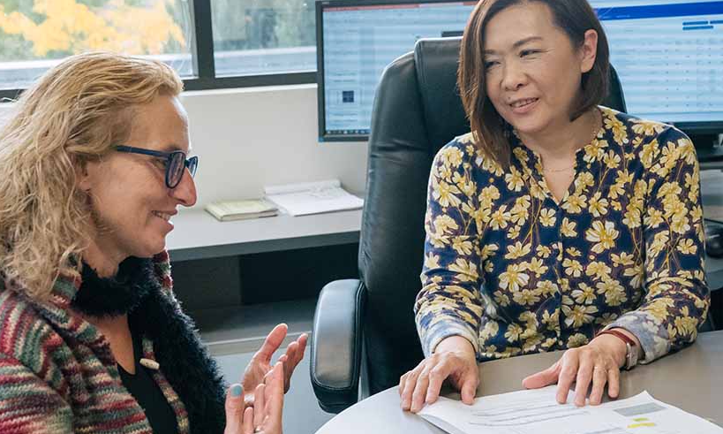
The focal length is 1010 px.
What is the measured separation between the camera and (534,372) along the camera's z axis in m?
1.35

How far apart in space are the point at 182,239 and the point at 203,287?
430 mm

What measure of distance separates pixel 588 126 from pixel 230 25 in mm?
1464

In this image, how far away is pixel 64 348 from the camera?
3.48 feet

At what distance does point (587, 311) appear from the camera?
164 cm

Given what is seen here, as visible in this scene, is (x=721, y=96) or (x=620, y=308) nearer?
(x=620, y=308)

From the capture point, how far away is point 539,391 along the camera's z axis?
50.6 inches

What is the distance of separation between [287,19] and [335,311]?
1.49 m

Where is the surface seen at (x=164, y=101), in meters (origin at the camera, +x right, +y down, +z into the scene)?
(-0.24, -0.14, 1.21)

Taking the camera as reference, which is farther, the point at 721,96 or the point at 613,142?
the point at 721,96

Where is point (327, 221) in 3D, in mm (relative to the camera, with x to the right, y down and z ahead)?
(-81, 10, 2373)

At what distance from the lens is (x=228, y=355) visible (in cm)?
221

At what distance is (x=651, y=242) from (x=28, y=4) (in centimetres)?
188

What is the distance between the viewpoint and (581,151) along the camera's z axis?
168 cm

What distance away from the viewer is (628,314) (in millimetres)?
1458

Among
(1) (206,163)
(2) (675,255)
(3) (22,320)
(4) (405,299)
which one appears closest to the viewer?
(3) (22,320)

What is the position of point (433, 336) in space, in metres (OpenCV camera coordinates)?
(0.11, 0.17, 1.46)

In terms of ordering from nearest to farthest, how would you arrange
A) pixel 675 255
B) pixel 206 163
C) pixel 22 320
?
pixel 22 320
pixel 675 255
pixel 206 163

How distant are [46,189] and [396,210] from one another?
2.83ft

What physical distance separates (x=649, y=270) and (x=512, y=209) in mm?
240

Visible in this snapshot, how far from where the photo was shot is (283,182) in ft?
9.10

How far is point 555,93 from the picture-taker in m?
1.66

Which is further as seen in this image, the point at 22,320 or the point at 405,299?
the point at 405,299
